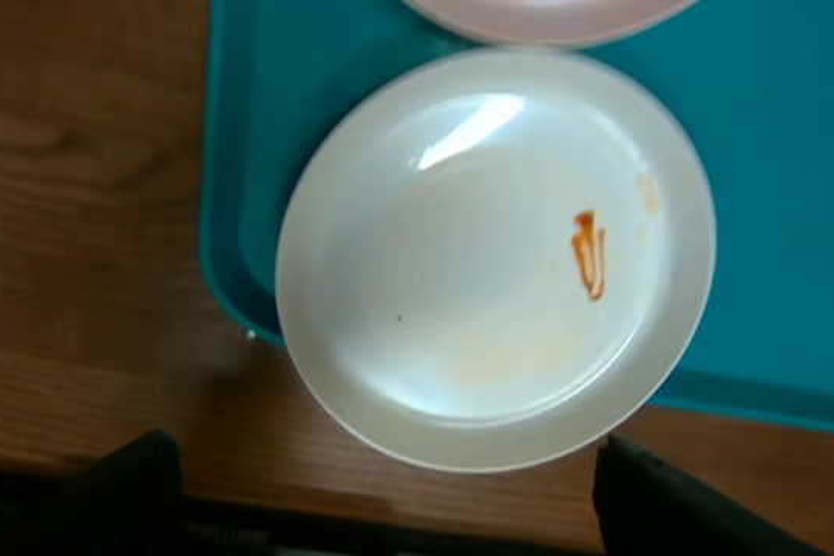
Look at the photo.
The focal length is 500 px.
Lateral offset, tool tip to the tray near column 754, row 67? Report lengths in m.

0.153 m to the right.

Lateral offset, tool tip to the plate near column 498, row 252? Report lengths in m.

0.051 m to the right.

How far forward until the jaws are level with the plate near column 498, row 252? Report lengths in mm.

143 mm.

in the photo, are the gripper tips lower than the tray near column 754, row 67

Yes.

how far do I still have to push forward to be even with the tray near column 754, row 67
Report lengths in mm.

154 mm.

